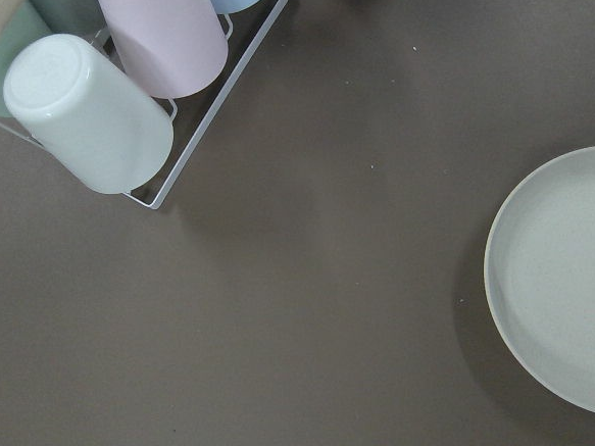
**Question:** pixel (340, 408) further than 200 millimetres from cam
A) No
B) Yes
**Answer:** B)

**Question:** I want to know how far pixel (332, 292) is from the camera.
A) 840 millimetres
B) 387 millimetres
C) 179 millimetres
**Answer:** B)

**Question:** what is distance between pixel (329, 303) and pixel (281, 26)
A) 249 millimetres
B) 64 millimetres
C) 493 millimetres
D) 126 millimetres
**Answer:** A)

